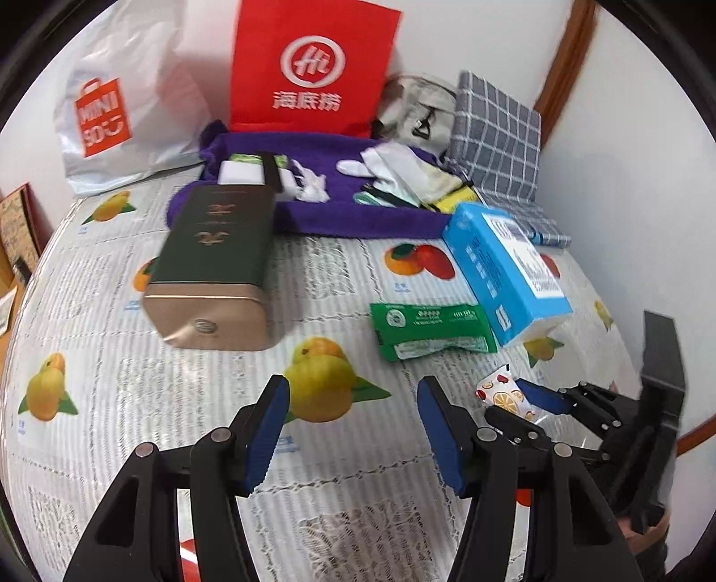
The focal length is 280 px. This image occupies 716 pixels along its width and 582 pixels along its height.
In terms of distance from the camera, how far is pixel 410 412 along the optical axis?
0.616 ft

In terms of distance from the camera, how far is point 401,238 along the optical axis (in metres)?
0.299

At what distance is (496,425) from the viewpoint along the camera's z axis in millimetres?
184

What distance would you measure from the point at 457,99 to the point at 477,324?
0.367 meters

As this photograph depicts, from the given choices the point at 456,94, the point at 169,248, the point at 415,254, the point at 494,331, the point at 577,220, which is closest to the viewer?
the point at 169,248

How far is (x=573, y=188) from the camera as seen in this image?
1.570ft

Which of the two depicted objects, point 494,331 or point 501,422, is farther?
point 494,331

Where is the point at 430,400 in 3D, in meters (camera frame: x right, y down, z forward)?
(0.030, 0.035, 0.102)

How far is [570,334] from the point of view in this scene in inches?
11.15

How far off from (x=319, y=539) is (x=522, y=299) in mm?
241

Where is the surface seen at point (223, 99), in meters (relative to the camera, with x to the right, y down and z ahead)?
(-0.199, -0.326, 0.293)

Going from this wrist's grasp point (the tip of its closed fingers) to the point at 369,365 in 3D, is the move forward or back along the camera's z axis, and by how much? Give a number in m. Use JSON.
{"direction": "forward", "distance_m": 0.073}

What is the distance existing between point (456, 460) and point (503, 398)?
0.549ft

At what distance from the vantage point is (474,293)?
276 mm

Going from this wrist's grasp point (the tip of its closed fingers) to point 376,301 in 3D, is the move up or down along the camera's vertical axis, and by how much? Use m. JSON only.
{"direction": "up", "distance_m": 0.044}

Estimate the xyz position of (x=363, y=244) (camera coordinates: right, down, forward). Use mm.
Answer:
(10, -69, 280)

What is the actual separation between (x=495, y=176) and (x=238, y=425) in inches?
21.36

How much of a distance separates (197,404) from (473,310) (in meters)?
0.256

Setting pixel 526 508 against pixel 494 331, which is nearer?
pixel 526 508

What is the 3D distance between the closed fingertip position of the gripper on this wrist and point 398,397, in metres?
0.077

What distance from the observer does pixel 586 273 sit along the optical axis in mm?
499

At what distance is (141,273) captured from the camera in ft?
0.656

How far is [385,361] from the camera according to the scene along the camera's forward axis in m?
0.209

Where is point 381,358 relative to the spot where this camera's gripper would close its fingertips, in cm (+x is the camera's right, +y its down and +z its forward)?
(2.2, 0.2, 7.9)

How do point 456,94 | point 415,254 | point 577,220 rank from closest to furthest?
1. point 415,254
2. point 456,94
3. point 577,220

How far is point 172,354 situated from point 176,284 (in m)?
0.067

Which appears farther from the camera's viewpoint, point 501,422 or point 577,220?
point 577,220
